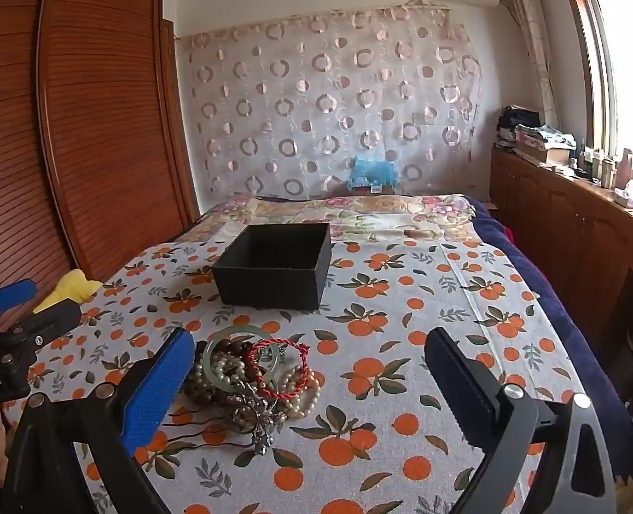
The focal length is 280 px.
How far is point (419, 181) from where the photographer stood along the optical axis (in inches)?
79.72

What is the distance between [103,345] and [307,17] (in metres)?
2.276

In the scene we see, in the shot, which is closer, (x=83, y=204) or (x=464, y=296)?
(x=464, y=296)

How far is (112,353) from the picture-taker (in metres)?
0.267

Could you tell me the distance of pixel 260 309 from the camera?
337 mm

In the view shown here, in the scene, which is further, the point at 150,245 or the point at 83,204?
the point at 150,245

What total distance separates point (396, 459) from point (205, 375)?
0.186m

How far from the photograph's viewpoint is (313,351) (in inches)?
10.72

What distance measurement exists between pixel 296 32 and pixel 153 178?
1.509 meters

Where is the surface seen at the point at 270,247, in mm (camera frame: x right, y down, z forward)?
(-71, -14, 430)

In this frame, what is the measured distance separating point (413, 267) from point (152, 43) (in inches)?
58.89

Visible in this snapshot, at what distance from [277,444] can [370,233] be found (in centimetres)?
103.4

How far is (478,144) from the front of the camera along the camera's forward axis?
1.805 metres

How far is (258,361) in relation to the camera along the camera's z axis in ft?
0.851

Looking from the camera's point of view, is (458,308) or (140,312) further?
(140,312)

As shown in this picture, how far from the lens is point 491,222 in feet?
3.749

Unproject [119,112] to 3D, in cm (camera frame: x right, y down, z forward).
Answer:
(-80.4, -59.1, 84.2)

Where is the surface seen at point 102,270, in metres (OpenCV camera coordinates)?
(-0.795, 0.055, 0.838)

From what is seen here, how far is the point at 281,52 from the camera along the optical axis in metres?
1.698

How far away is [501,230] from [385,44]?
1529 mm

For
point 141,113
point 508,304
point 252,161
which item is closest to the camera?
point 508,304

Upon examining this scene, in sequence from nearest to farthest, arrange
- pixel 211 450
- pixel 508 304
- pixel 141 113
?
pixel 211 450 → pixel 508 304 → pixel 141 113

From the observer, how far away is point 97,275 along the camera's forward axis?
80.8 centimetres
